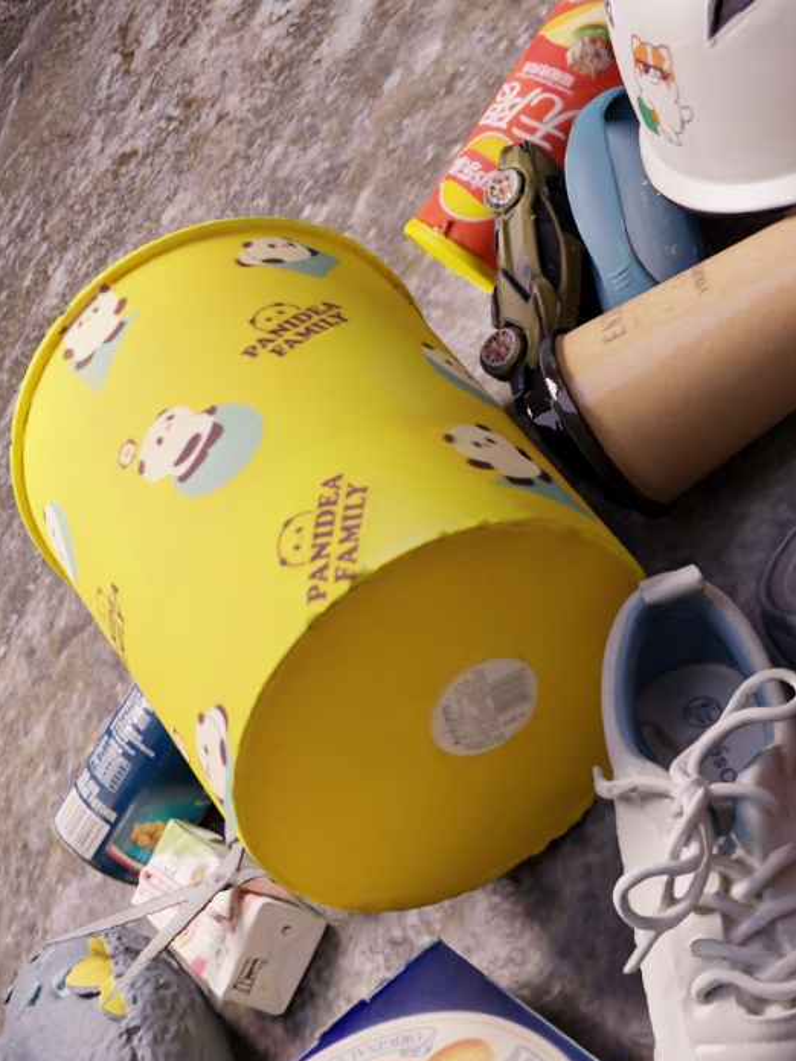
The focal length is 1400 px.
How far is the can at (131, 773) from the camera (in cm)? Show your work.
Opposite edges: (66, 848), (175, 745)
Actual size ≈ 8.5 cm
Size in pixels = √((175 - 66)² + (848 - 745)²) = 150 px
Depth = focal length × actual size / size in pixels = 1400 × 8.5 / 150 = 79.3 cm
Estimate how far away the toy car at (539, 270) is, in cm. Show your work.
Opposite edges: (527, 141), (521, 398)
Actual size ≈ 12.4 cm
Size in pixels = √((527 - 521)² + (398 - 141)²) = 257 px
Depth = focal length × actual size / size in pixels = 1400 × 12.4 / 257 = 67.5 cm
